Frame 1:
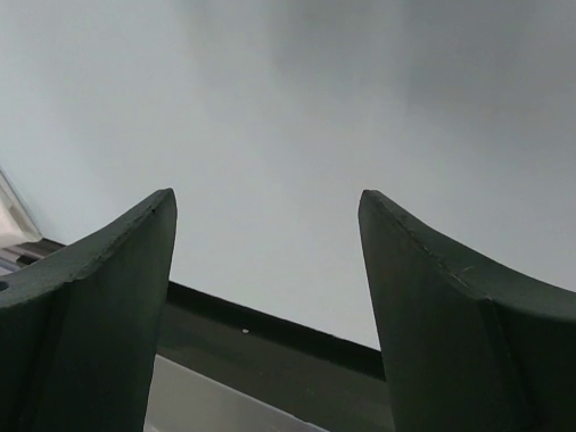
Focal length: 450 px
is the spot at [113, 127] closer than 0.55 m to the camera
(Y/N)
Y
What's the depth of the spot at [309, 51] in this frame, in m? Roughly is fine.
0.19 m
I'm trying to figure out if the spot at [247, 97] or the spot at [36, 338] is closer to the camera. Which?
The spot at [36, 338]
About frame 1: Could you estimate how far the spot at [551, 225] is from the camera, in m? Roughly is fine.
0.19 m
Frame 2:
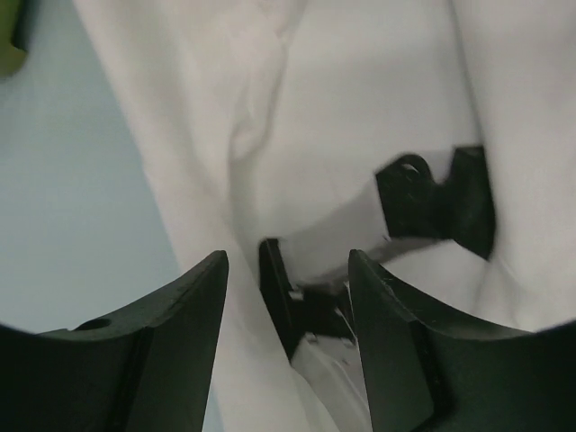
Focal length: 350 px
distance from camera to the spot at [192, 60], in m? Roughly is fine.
0.21 m
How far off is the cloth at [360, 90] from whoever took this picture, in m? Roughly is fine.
0.17 m
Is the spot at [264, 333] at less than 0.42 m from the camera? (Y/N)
Y
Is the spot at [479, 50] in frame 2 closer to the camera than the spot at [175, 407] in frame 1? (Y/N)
Y
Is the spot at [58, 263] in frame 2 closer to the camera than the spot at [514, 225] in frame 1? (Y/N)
N
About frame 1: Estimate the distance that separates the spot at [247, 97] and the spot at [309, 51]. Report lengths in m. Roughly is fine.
0.04 m
